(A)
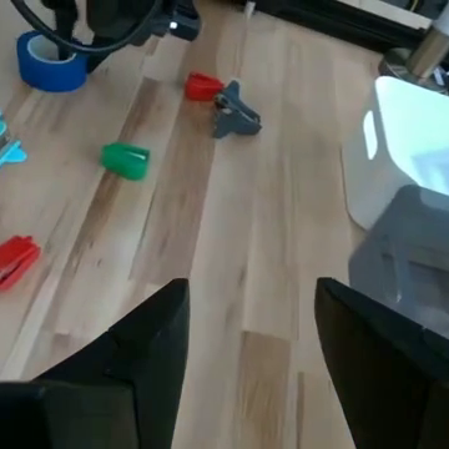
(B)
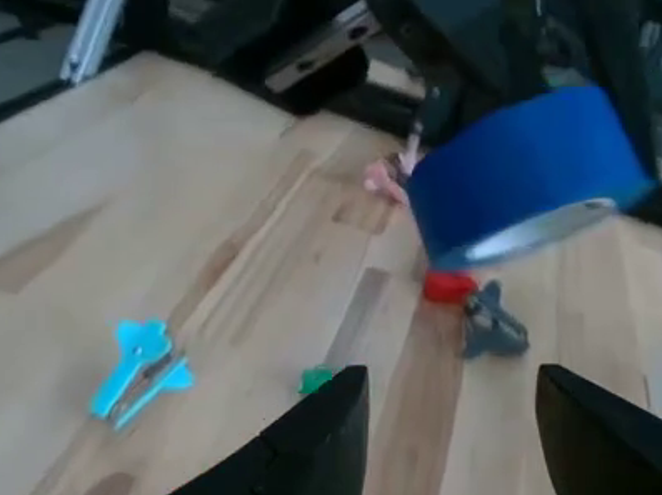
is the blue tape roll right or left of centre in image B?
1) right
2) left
1
